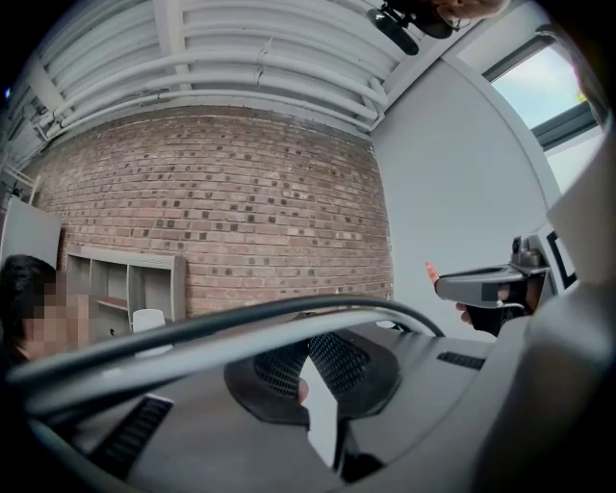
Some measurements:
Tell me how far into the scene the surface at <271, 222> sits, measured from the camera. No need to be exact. 80cm
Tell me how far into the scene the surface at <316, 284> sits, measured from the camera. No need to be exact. 83cm
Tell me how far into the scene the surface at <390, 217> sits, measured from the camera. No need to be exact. 112cm
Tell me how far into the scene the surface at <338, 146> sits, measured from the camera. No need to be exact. 110cm
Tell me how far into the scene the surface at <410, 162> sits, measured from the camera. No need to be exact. 95cm
